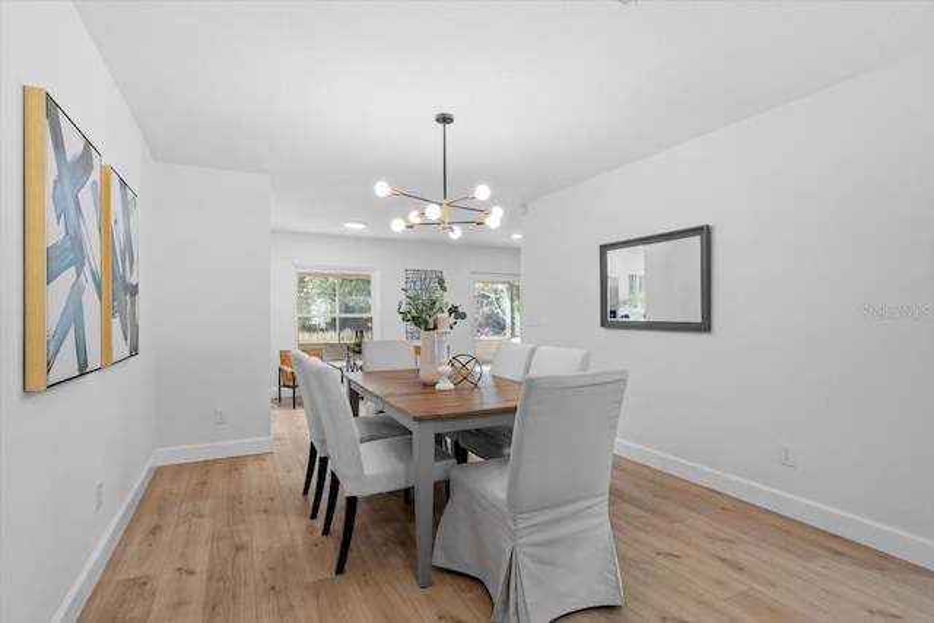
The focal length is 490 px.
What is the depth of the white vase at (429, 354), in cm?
299.0
